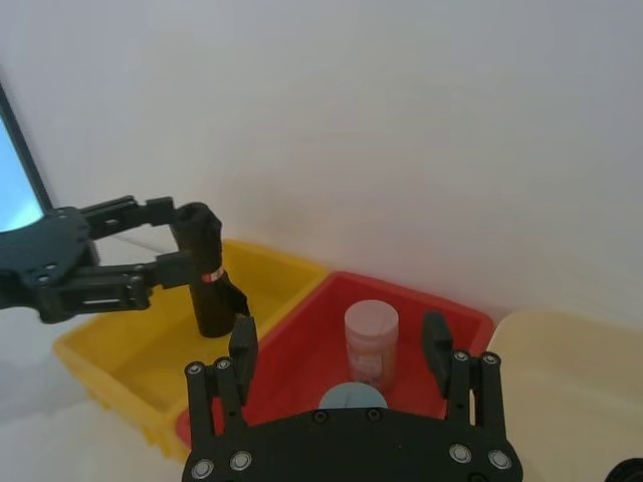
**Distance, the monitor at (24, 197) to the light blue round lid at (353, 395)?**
84.7cm

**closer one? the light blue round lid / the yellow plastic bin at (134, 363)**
the light blue round lid

